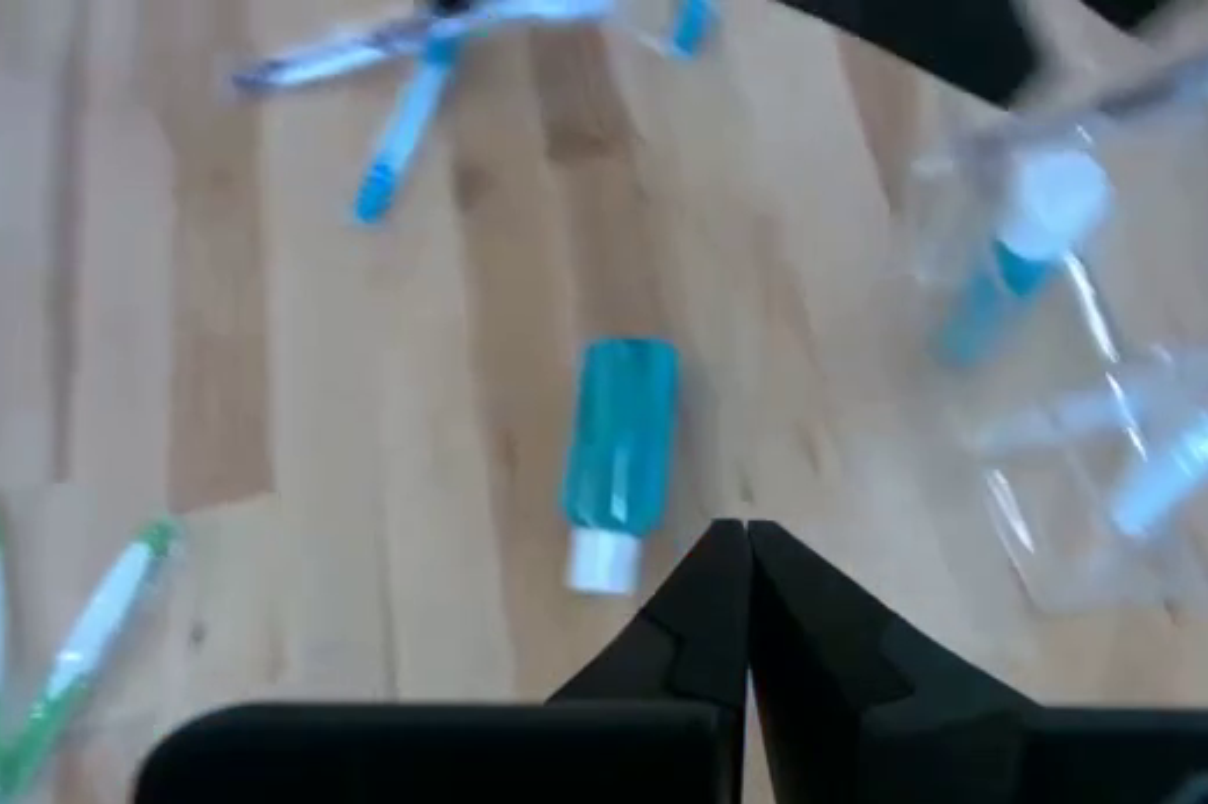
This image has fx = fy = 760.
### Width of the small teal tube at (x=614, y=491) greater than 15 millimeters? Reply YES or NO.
YES

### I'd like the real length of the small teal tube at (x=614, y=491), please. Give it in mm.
91 millimeters

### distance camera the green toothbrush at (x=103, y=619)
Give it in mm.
284 millimeters

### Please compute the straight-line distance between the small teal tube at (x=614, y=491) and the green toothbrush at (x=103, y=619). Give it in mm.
205 millimeters

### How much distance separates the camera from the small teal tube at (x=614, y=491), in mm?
260 millimeters

